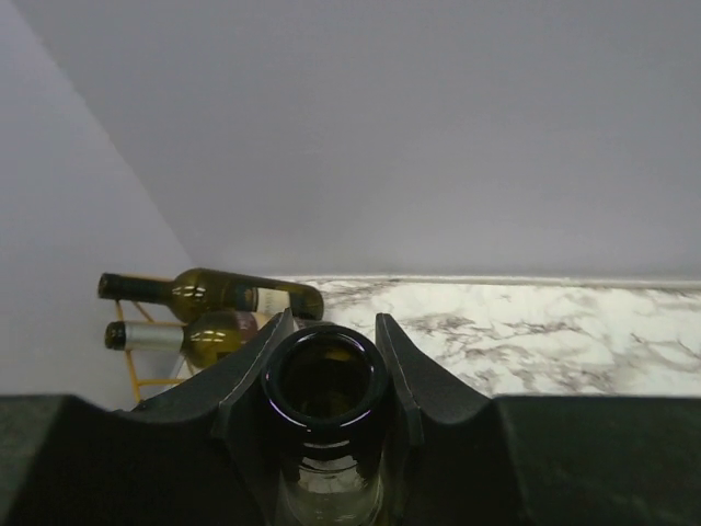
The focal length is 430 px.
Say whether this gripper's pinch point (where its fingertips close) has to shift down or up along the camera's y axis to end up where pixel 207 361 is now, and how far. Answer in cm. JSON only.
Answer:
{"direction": "down", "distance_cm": 8.2}

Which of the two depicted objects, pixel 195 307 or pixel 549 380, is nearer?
pixel 195 307

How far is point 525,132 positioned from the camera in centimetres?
49.4

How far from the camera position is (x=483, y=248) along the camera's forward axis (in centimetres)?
64.3

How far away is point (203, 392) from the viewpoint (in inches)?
3.12

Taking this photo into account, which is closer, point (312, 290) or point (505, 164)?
point (505, 164)

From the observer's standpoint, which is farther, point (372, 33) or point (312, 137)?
point (312, 137)

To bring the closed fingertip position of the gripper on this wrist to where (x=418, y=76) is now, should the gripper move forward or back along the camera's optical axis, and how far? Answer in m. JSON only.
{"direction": "forward", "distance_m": 0.318}

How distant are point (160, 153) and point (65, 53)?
0.153m

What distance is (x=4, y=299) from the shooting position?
44.8cm

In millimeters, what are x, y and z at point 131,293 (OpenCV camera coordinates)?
(-248, 28, 476)

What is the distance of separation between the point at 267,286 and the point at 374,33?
0.331m

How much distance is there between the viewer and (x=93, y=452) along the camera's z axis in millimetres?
32

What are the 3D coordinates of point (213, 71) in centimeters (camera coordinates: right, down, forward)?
(-16.6, -23.1, 50.0)

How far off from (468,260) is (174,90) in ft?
1.542

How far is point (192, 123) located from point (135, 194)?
160 millimetres

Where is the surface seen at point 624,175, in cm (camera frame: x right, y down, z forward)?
(32.7, -11.2, 51.4)

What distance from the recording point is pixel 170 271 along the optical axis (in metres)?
0.711

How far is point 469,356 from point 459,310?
7.9 cm

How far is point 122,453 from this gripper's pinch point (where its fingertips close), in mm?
118

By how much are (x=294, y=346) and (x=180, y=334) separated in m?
0.388

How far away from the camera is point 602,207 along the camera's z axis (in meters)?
0.554

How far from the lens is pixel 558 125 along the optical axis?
48.2 cm

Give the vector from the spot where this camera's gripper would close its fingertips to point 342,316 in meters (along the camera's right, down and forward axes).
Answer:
(-0.012, 0.056, 0.525)

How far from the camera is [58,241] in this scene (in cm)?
51.0
